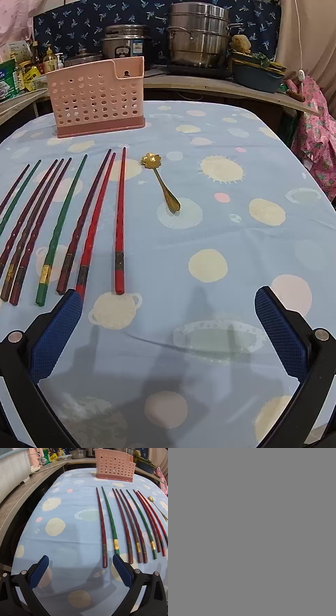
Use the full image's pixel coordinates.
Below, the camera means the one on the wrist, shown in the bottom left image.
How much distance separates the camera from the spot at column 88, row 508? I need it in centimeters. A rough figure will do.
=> That's 19 cm.
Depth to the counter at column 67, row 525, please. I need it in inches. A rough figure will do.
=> The camera is 7 in from the counter at column 67, row 525.
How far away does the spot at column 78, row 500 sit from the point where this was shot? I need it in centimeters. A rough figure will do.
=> I'd say 21 cm.
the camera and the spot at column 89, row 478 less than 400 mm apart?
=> Yep.
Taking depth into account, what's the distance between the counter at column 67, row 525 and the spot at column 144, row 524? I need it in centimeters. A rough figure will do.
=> That's roughly 19 cm.
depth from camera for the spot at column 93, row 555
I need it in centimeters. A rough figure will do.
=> About 13 cm.
